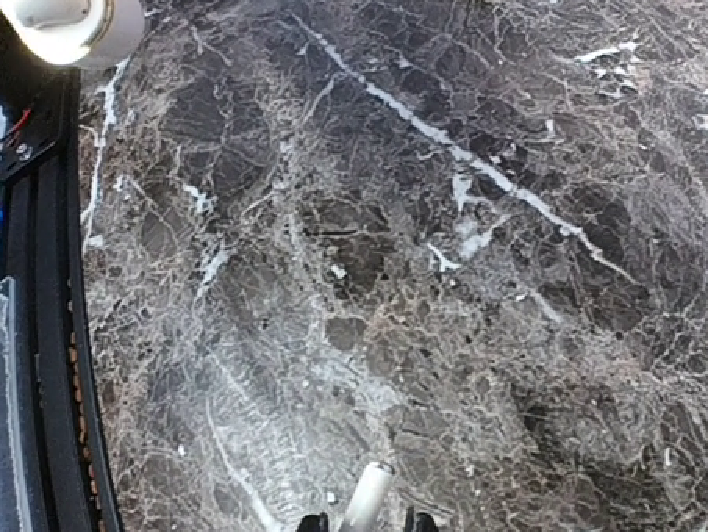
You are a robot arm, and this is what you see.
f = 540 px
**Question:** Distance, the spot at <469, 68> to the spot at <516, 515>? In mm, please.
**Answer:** Around 220 millimetres.

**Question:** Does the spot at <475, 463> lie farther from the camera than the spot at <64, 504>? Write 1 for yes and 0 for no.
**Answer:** 0

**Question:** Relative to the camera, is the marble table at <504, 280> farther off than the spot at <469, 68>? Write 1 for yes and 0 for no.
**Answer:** 0

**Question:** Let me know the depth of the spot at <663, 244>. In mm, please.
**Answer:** It's about 196 millimetres away.

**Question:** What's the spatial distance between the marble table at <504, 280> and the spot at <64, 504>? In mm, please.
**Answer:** Roughly 230 millimetres in a straight line.

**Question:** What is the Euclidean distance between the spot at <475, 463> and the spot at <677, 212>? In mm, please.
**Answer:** 135 millimetres

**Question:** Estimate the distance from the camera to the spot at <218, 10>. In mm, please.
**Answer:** Its depth is about 379 millimetres.

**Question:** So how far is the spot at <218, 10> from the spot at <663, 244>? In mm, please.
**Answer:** 354 millimetres or so.

